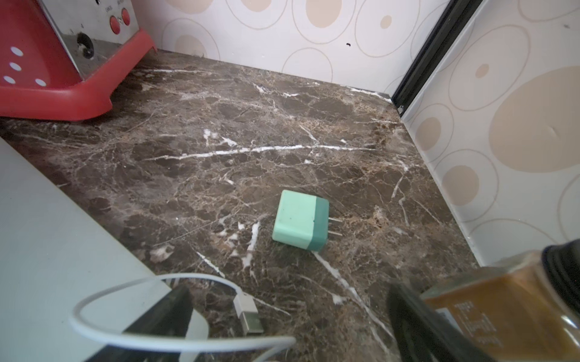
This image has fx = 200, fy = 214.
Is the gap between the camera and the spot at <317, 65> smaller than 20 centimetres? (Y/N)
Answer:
N
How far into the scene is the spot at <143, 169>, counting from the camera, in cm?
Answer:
approx. 19.9 centimetres
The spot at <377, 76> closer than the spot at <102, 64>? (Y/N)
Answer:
N
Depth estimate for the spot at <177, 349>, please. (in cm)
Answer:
approx. 8.4 centimetres
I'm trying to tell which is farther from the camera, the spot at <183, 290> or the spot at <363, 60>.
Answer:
the spot at <363, 60>
